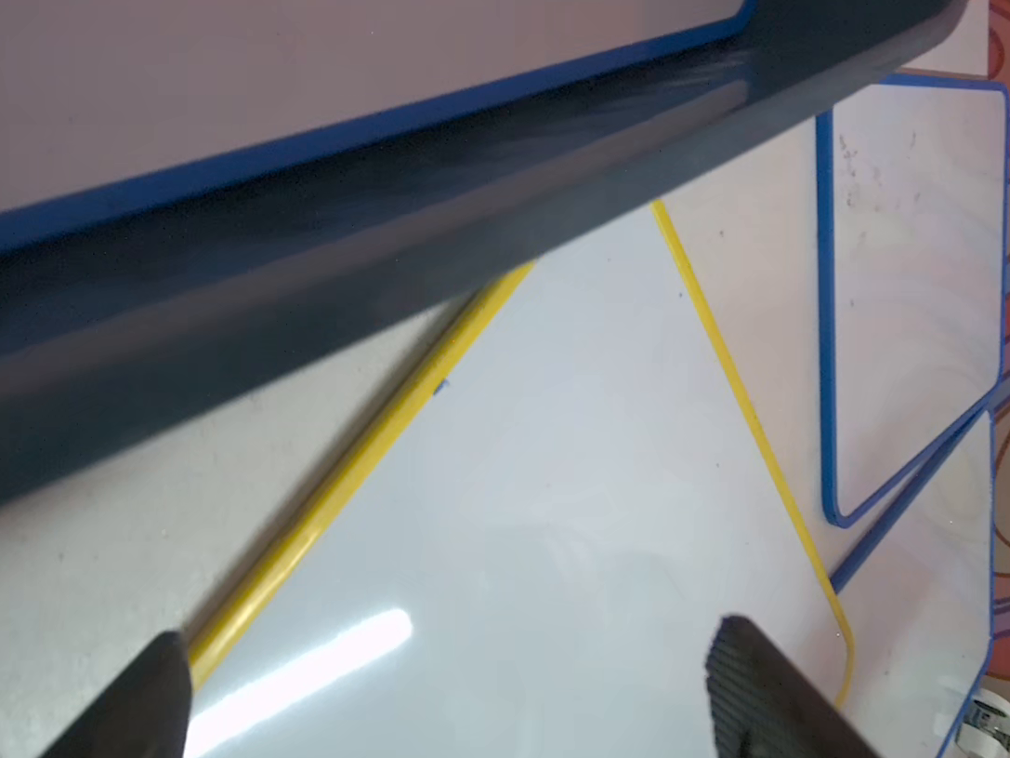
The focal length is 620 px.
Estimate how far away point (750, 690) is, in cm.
8.3
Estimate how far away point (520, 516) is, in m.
0.185
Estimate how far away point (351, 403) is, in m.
0.150
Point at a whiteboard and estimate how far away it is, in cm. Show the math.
Location: (911, 145)
Edge pixels: (911, 76), (911, 469)
Span in pixels = 469 − 76 = 393 px
Real span ≈ 21.0 cm
Distance from the camera = focal length × real span / span in pixels = 620 × 21.0 / 393 = 33.1 cm
